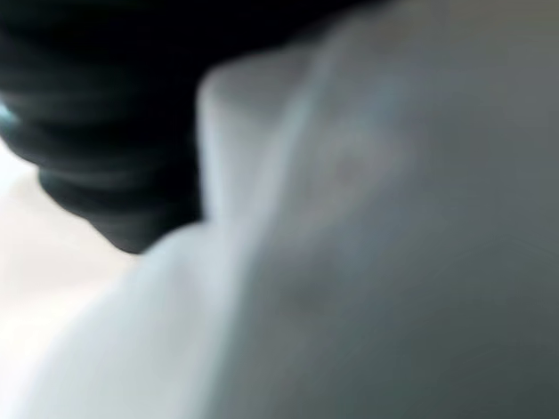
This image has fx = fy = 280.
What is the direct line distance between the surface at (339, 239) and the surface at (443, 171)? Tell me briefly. Straight line: 0.053 metres.
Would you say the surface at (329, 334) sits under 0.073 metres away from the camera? No.
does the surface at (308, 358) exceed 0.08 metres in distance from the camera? Yes.
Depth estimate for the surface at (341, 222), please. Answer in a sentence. It's 0.129 metres away.
